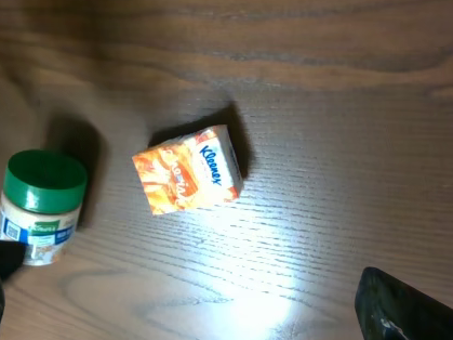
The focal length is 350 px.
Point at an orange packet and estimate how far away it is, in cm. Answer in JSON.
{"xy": [186, 168], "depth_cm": 25.0}
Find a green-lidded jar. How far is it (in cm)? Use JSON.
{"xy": [44, 183], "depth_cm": 27.9}
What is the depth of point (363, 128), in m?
0.228
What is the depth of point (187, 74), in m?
0.261
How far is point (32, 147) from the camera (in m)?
0.340
